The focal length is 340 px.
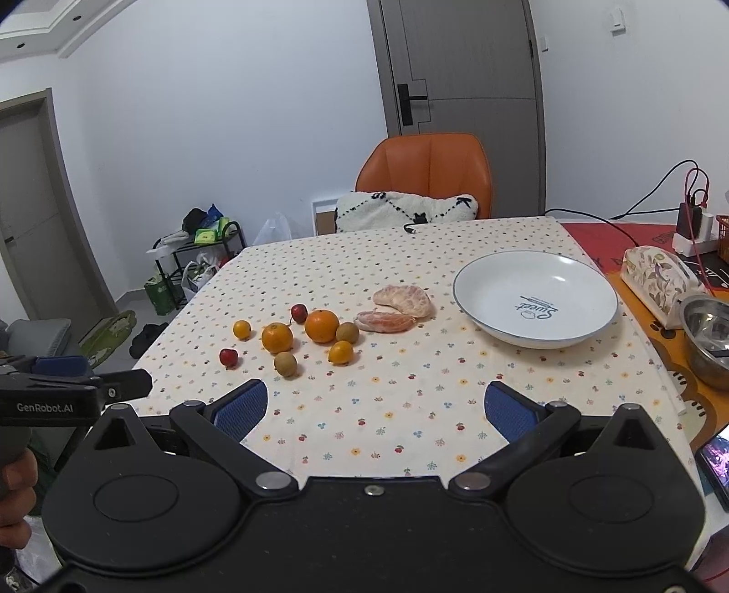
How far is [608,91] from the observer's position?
86.8 centimetres

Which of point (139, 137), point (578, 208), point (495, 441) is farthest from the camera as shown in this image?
point (139, 137)

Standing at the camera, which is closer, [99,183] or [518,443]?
[518,443]

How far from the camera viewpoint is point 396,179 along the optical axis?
1.138m

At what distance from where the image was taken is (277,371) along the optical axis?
0.380 m

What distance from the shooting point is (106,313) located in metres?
2.246

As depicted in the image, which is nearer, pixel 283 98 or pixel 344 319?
pixel 344 319

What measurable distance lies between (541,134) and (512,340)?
71.28 inches

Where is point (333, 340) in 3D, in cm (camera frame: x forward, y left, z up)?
(41.5, 5.1, -4.9)

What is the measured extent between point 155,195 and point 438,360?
2436mm

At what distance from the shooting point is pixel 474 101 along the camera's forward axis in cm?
156.9

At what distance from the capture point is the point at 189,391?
364 mm

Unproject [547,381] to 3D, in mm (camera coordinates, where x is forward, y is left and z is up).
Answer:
(303, -174, -80)

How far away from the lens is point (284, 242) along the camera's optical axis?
0.757 meters

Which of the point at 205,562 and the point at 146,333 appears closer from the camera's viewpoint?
the point at 205,562

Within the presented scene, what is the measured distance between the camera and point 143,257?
2.246 meters

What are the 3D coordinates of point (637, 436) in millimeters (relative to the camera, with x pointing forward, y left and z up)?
(64, -69, -35)

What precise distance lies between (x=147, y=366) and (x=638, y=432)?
0.540 m

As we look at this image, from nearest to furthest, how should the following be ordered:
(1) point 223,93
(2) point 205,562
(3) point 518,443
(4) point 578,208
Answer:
(2) point 205,562 < (3) point 518,443 < (4) point 578,208 < (1) point 223,93

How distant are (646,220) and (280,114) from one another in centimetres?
185.8

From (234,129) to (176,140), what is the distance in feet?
1.477

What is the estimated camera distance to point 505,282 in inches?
17.61

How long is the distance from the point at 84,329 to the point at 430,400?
296.6 centimetres
